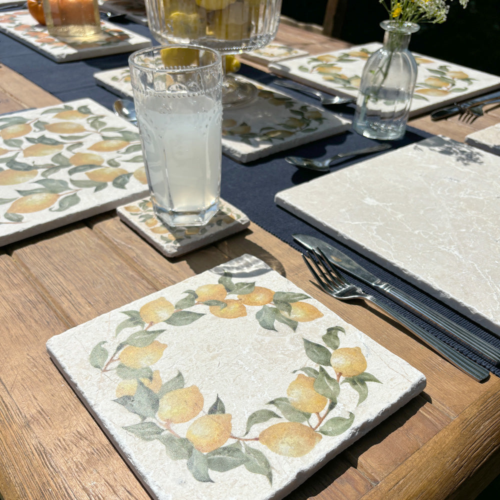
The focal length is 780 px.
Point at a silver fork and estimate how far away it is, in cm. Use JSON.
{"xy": [356, 292], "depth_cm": 72.7}
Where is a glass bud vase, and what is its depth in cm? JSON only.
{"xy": [387, 85], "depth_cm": 97.8}
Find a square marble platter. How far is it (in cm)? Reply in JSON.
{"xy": [256, 121], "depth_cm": 102.9}
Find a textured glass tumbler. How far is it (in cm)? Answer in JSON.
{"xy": [179, 129], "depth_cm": 75.3}
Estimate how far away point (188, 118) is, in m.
0.748
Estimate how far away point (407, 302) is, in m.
0.713
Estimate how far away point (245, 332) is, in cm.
67.3
